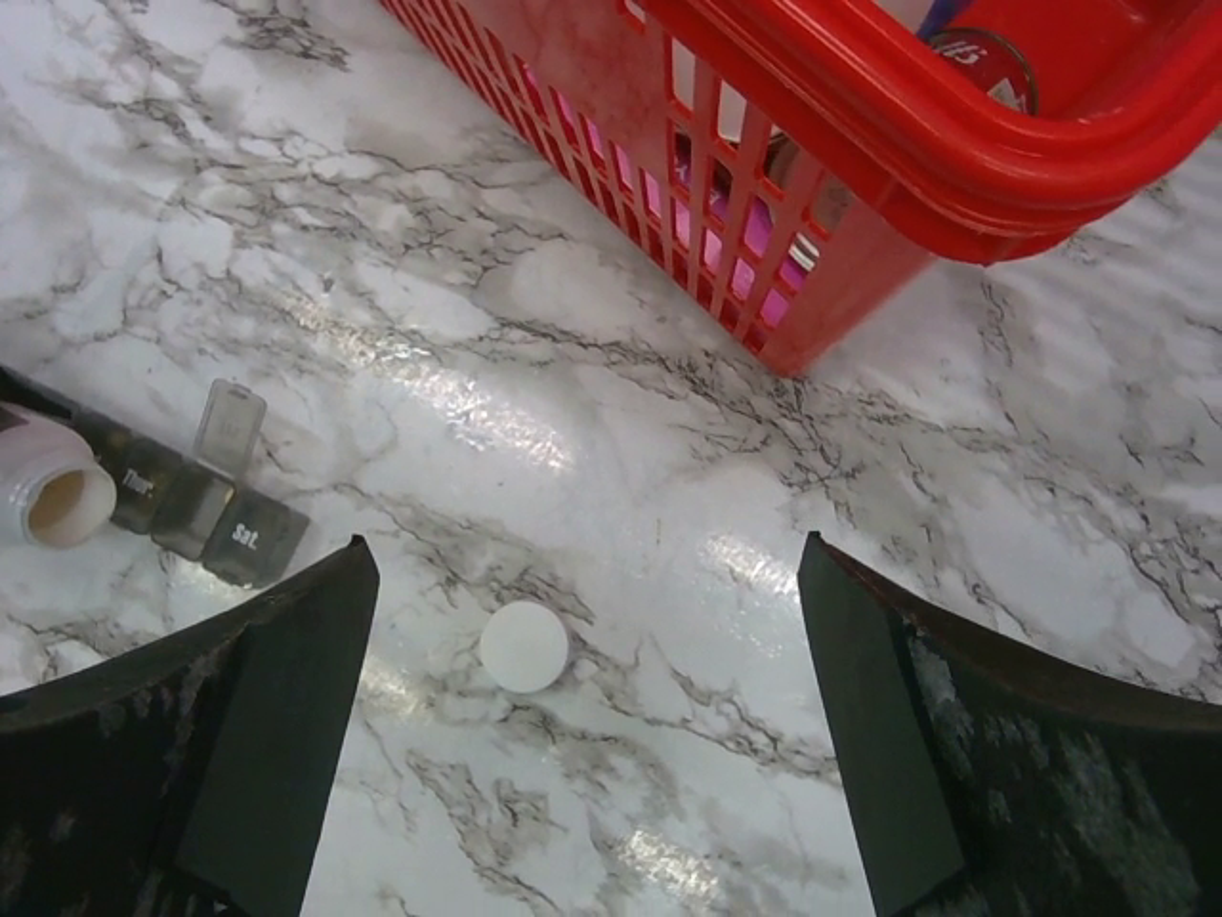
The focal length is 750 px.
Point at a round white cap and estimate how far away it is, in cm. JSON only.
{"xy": [524, 640], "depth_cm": 32.1}
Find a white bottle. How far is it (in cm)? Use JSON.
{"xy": [58, 495], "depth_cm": 28.1}
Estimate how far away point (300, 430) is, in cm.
35.5
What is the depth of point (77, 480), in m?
0.28
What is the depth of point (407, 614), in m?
0.34
